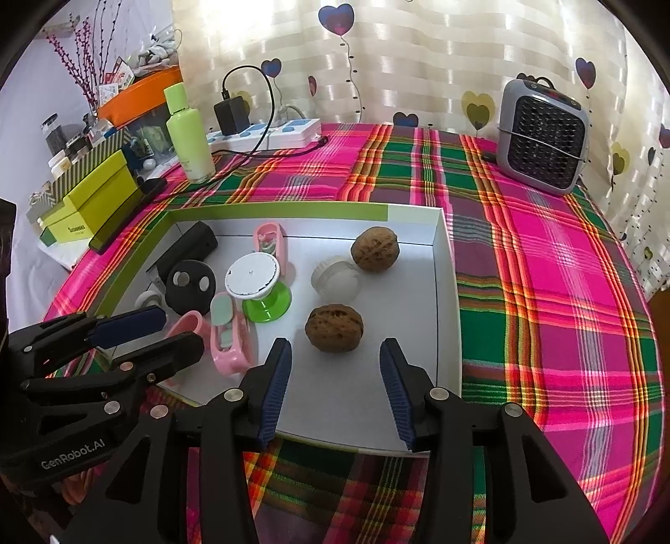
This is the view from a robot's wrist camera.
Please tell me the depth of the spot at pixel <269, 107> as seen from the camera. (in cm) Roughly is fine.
45

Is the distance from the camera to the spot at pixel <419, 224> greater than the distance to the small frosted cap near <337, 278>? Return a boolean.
true

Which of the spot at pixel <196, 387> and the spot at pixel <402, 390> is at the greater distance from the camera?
spot at pixel <196, 387>

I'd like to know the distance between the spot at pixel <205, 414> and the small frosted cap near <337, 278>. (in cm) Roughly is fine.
10

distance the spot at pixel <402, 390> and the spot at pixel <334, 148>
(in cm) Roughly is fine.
33

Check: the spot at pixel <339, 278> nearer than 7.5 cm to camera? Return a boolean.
false

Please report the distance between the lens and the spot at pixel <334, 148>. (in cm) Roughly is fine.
32

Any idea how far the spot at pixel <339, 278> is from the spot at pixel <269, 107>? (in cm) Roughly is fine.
50

